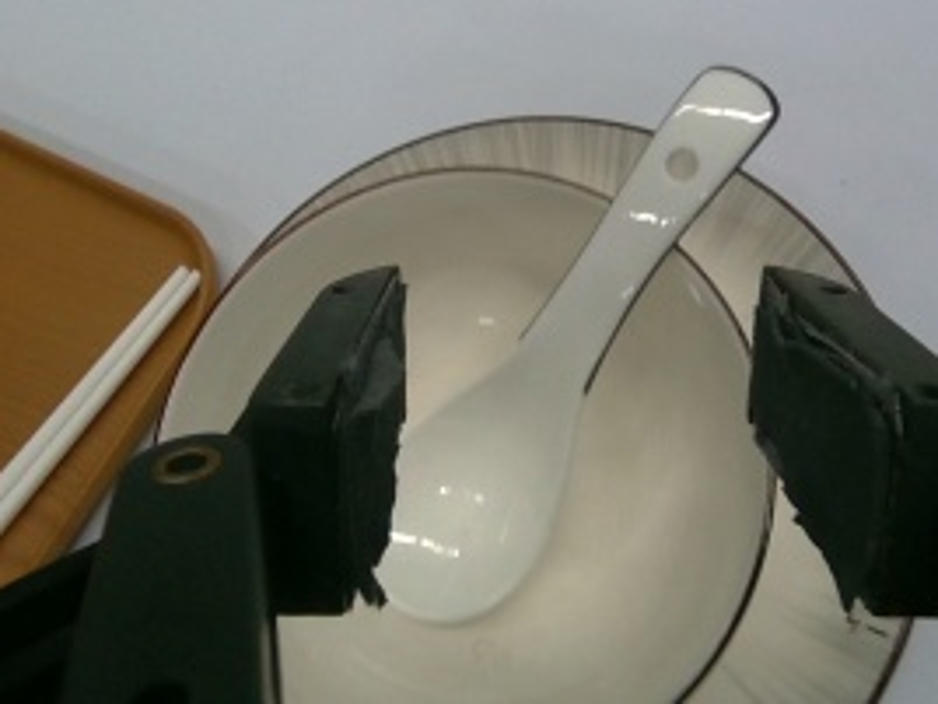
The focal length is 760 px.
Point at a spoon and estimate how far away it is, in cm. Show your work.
Pixel: (547, 390)
Endpoints: (411, 610), (690, 85)
Apparent size = √((690 − 411)² + (610 − 85)²) = 595 px
Real size ≈ 12.8 cm
Depth = focal length × real size ÷ apparent size = 760 × 12.8 ÷ 595 = 16.3 cm
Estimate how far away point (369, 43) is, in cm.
28.0
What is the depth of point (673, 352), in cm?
15.7
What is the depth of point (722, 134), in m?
0.14
